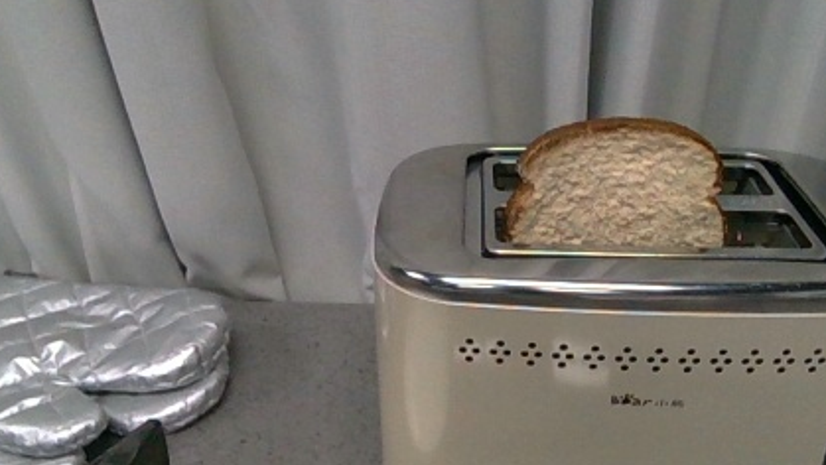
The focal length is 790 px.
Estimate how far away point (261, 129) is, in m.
0.593
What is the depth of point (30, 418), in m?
0.470
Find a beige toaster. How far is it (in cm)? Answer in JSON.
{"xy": [653, 373], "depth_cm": 33.7}
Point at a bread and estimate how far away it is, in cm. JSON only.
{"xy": [619, 186], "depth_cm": 34.2}
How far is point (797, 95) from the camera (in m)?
0.537
